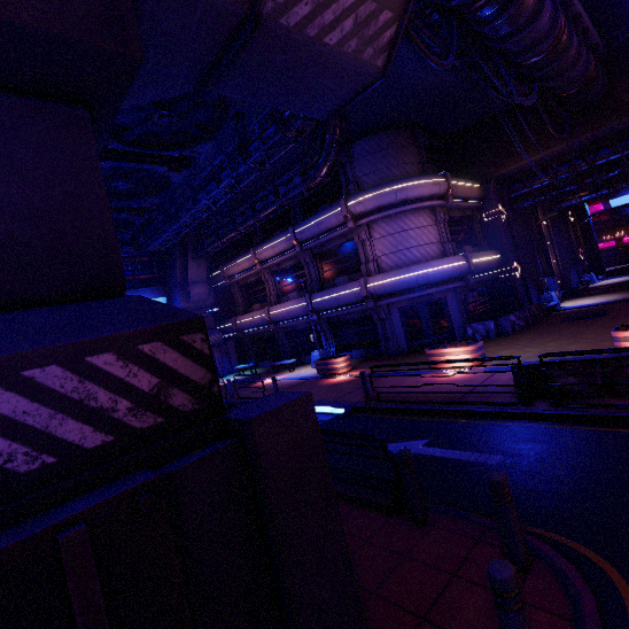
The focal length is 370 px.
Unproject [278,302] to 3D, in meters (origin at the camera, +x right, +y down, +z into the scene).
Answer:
(-2.73, -0.99, 28.19)

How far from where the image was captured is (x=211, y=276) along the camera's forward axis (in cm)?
3321

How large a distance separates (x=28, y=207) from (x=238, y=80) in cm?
415

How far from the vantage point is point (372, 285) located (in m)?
20.1

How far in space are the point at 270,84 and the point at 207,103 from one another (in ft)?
30.0

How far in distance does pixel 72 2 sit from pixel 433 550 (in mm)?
7212

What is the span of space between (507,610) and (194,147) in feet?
55.7

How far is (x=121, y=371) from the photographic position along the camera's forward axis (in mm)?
3042

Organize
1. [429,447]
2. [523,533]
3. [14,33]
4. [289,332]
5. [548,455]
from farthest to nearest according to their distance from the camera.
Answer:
1. [289,332]
2. [429,447]
3. [548,455]
4. [523,533]
5. [14,33]

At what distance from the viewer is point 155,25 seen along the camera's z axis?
4.49 metres

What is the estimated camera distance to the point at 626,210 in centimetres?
4516

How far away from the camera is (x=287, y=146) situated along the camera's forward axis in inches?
547

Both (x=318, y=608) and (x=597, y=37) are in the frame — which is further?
(x=597, y=37)

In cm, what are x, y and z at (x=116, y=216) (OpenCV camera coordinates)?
(-1128, -565, 2102)

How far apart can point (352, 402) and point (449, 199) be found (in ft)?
43.5

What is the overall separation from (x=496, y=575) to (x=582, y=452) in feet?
16.7

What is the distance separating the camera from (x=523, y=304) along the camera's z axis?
2394 centimetres

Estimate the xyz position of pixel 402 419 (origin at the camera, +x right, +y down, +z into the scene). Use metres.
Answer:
(2.59, 3.05, 10.86)

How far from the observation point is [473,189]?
73.1 ft

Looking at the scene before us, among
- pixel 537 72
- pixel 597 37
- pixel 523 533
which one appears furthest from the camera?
pixel 597 37

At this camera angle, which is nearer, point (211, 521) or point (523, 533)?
point (211, 521)

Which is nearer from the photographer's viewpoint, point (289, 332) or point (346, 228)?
point (346, 228)

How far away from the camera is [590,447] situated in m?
6.84
